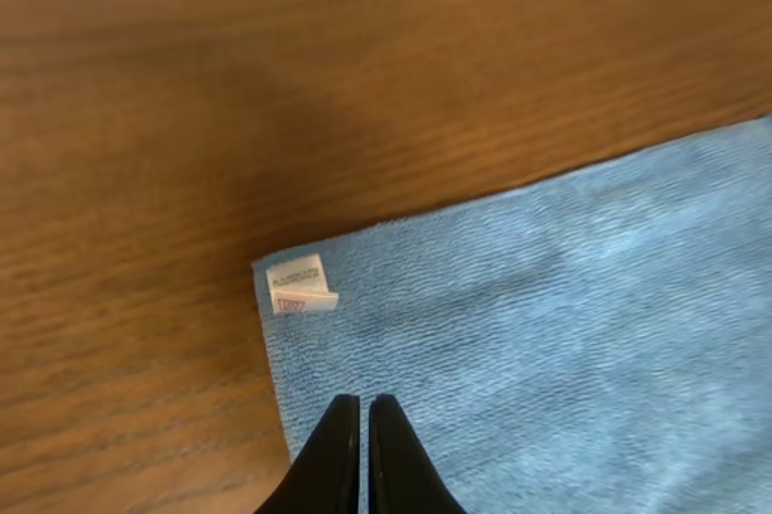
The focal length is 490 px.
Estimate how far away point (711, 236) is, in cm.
21.8
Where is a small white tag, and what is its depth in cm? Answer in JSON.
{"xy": [300, 292], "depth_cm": 17.2}
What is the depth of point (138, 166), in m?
0.196
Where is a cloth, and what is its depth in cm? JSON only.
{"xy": [586, 317], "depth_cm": 20.1}
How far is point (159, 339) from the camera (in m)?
0.182
